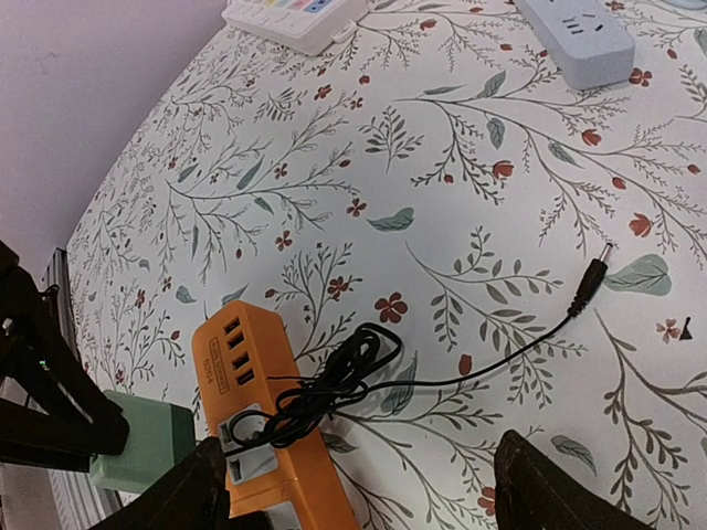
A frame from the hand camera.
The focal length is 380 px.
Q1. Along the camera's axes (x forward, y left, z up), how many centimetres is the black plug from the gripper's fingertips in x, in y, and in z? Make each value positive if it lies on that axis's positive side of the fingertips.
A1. (4.5, -10.0, 4.6)

